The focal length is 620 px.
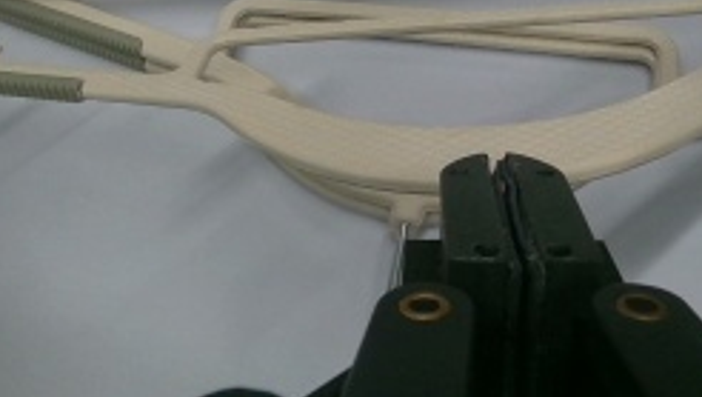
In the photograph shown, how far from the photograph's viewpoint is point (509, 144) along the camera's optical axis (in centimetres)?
11.5

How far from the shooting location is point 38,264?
0.21 metres

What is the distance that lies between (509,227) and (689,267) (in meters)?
0.11

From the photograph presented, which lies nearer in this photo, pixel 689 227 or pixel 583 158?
pixel 583 158

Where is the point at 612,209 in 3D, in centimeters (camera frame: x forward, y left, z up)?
(17.6, -7.8, -0.4)

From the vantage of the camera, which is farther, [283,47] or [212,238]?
[283,47]

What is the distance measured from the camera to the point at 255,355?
0.18m

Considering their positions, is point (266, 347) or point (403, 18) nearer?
point (266, 347)

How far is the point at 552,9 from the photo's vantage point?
203 millimetres

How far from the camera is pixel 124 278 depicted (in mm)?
199

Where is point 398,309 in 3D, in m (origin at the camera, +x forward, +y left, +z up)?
(0.071, -0.006, -0.013)

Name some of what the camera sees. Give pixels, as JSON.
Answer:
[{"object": "top hanger", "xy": [400, 149]}]

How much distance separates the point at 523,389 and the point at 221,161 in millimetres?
147

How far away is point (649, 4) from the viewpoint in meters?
0.20

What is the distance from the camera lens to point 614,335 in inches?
2.56

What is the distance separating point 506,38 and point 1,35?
186mm

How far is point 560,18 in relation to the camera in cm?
20.1

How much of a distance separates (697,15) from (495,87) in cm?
7.5
